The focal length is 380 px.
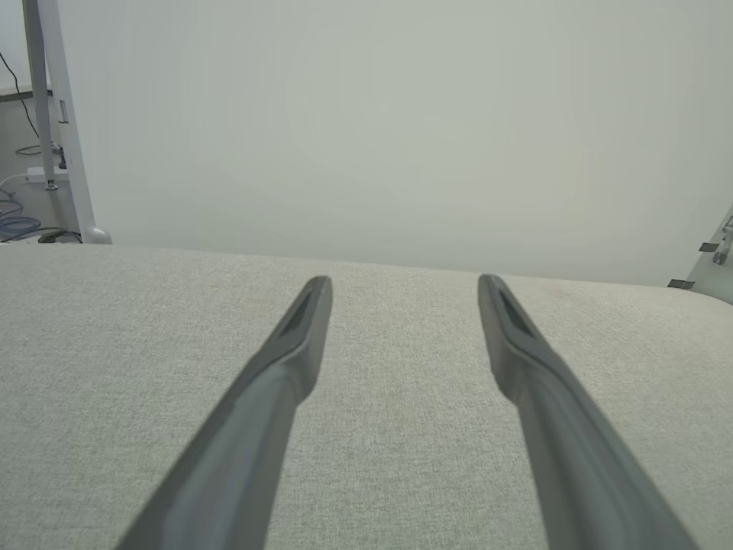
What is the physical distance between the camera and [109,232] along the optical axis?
2.271ft

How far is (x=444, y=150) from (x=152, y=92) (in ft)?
1.527

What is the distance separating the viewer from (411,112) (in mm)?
582

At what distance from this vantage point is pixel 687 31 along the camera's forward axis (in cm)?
51.5

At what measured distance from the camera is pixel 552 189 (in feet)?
2.133

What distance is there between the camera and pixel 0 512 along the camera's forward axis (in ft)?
0.616

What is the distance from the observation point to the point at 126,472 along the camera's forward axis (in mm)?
213

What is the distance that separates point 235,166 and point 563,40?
55.4cm

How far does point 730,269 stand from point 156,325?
2.655 m

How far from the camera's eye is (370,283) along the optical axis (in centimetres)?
42.3

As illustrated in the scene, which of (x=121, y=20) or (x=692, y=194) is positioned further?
(x=692, y=194)

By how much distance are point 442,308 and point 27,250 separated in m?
0.455

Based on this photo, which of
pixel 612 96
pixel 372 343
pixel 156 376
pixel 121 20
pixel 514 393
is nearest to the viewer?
pixel 514 393

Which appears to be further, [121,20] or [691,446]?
[121,20]

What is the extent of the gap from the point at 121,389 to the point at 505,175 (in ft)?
2.002

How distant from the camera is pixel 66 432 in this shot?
0.746 ft

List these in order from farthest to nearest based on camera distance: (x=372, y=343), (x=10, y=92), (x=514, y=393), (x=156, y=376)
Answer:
(x=10, y=92) → (x=372, y=343) → (x=156, y=376) → (x=514, y=393)

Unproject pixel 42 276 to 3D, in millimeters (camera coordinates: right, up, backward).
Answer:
(-306, -1, -360)

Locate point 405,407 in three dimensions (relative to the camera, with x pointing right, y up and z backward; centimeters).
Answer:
(2.8, -9.6, -27.1)

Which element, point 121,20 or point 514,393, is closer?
point 514,393

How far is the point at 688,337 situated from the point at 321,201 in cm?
56.4

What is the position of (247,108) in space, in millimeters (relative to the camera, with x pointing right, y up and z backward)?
(-184, 260, -578)

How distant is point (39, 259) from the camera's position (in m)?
0.390
